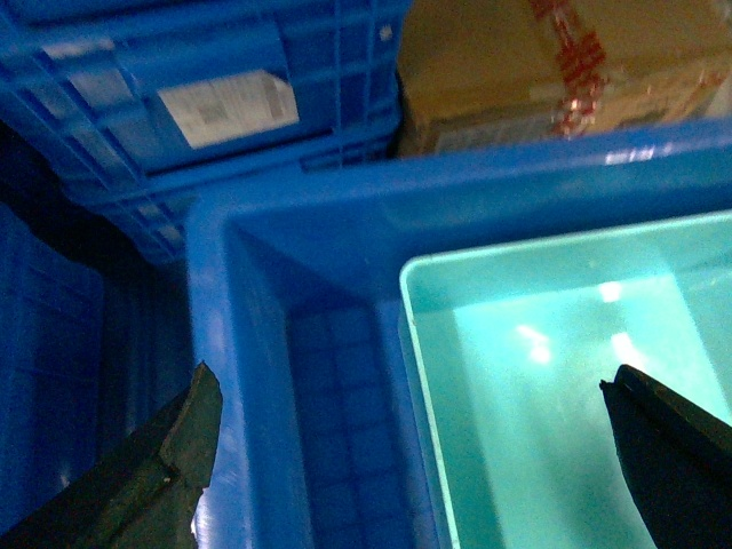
the surface at (x=631, y=80) camera distance:
47.7 cm
front-most of the surface at (x=114, y=114), the surface at (x=30, y=326):
The surface at (x=114, y=114)
the surface at (x=114, y=114) → the surface at (x=495, y=370) length:
34.4 cm
closest to lens, the surface at (x=495, y=370) or the surface at (x=565, y=61):
The surface at (x=495, y=370)
the surface at (x=683, y=410) depth:
8.2 cm
the surface at (x=566, y=507) distance to camera:
32.9 cm
